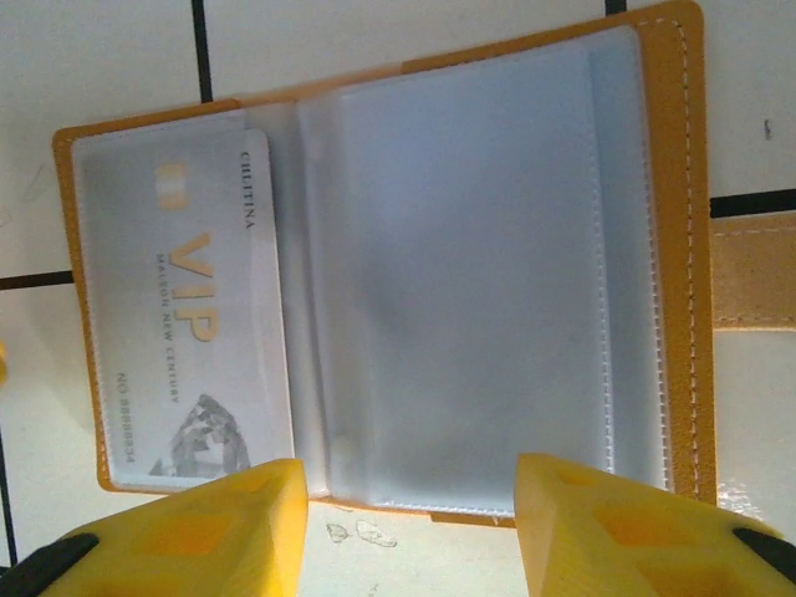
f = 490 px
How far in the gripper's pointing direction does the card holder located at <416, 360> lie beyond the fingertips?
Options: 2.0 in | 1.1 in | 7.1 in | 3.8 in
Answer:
1.1 in
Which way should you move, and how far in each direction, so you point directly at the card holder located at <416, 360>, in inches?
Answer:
0.1 in to the right, 0.4 in up
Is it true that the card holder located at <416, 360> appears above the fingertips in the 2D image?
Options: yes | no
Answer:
yes
